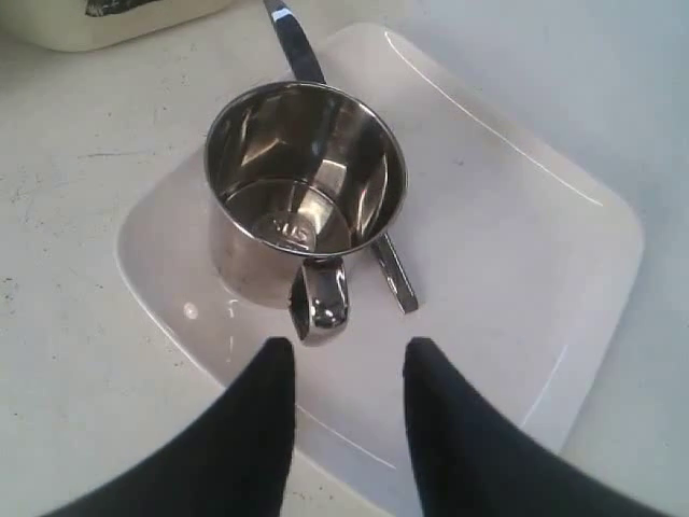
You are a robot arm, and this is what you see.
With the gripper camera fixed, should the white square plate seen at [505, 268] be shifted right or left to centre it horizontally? left
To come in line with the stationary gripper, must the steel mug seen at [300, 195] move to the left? no
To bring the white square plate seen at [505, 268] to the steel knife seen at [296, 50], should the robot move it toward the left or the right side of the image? left
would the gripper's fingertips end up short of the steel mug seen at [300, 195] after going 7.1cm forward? yes
